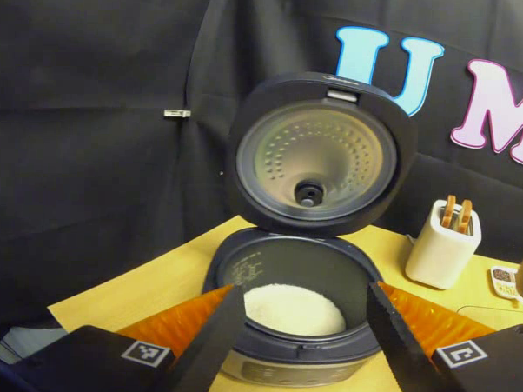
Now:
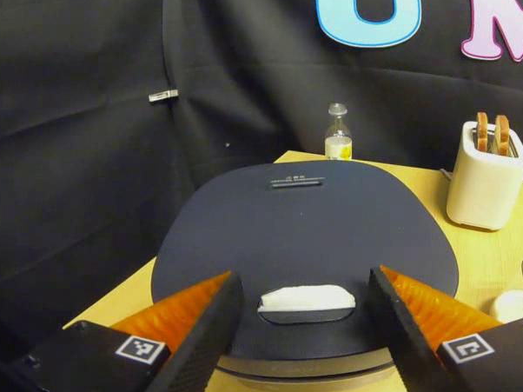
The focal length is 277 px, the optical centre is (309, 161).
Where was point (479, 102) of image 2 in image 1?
[453, 183]
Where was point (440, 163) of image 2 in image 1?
[407, 230]
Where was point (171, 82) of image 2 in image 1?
[187, 102]
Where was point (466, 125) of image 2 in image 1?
[437, 203]
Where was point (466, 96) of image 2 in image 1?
[443, 176]
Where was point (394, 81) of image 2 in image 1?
hidden
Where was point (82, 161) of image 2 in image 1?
[86, 153]
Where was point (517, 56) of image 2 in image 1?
[498, 148]
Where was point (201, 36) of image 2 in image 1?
[227, 68]
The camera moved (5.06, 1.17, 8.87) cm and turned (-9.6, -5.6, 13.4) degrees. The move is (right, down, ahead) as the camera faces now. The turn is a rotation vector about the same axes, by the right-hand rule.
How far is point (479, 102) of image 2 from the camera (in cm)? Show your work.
Same point in image 1: (453, 183)
Lens distortion: too large to triangulate
Depth ≈ 56.8 cm
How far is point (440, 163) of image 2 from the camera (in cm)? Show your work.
Same point in image 1: (407, 230)
Lens distortion: too large to triangulate
Depth ≈ 68.1 cm
